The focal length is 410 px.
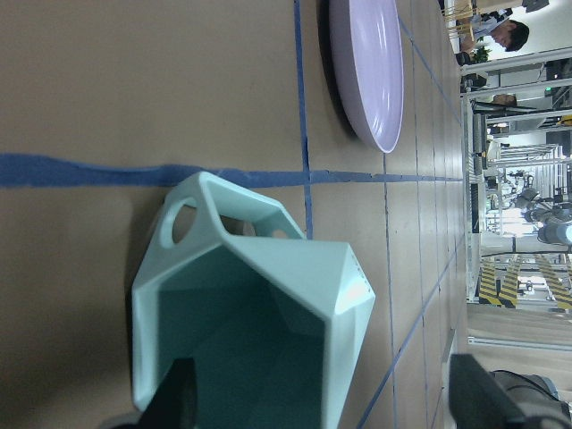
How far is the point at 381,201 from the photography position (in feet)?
1.641

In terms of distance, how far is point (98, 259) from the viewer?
14.3cm

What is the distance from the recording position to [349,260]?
20.0 centimetres

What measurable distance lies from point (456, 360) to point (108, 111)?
0.486 ft

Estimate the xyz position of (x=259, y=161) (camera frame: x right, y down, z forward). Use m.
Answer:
(-0.017, -0.032, 0.244)

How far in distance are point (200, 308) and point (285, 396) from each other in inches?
2.08

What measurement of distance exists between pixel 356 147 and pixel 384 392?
0.959ft

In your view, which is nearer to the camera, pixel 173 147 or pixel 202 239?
pixel 202 239

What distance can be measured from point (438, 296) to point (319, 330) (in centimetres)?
91.0

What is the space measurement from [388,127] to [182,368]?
390mm

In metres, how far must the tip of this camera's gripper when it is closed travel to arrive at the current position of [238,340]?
0.058

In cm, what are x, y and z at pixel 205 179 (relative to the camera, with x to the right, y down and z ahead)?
(-3.4, -1.5, 16.7)

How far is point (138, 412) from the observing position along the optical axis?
15.6cm

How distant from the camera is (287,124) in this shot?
277mm

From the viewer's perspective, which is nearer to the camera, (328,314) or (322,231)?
(328,314)

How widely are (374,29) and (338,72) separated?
163 mm

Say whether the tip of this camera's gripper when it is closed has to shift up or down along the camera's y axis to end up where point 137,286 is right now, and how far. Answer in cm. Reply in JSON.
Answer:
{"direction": "up", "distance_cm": 3.2}

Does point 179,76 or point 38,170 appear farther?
point 179,76

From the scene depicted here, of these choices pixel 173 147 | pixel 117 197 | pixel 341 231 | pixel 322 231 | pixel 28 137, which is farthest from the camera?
pixel 341 231

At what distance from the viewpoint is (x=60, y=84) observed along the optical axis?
132mm

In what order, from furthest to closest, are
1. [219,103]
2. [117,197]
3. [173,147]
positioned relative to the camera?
[219,103] > [173,147] > [117,197]

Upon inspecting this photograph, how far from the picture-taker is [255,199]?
200mm

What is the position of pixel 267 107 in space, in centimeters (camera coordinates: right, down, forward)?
(-1.3, -6.6, 25.3)

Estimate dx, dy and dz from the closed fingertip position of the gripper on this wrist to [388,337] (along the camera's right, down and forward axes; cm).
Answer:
(11.1, 9.3, 35.3)

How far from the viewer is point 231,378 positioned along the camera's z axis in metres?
0.185

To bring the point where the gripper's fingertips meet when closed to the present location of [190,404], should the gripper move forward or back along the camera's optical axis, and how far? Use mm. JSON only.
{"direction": "back", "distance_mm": 22}

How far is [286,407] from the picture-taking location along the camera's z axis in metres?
0.170
